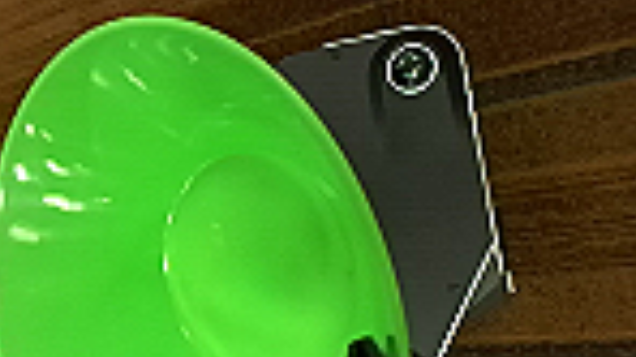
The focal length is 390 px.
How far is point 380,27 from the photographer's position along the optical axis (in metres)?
0.71

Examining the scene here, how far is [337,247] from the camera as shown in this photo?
143 mm

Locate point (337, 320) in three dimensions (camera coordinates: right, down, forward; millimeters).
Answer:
(7, 55, 148)

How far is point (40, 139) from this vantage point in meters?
0.15

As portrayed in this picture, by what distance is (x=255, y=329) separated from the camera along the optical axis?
16.7 cm

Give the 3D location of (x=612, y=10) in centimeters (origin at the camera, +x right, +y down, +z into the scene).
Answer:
(44.5, -25.4, 59.1)

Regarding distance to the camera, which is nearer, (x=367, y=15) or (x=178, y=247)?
(x=178, y=247)

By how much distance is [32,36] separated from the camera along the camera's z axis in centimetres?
99.9

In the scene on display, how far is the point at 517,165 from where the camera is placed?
63.0 centimetres

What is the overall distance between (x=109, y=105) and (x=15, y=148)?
0.04 metres

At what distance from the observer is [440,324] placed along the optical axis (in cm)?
40.8

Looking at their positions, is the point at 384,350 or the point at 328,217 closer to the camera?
the point at 384,350

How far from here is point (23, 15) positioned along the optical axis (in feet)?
3.33

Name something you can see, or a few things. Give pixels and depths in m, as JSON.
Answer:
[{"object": "large bright green bowl", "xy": [174, 230], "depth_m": 0.181}]

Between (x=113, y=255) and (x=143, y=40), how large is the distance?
9.7cm

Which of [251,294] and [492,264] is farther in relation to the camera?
[492,264]

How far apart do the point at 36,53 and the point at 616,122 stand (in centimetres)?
124.9

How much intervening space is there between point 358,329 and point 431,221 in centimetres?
30.0
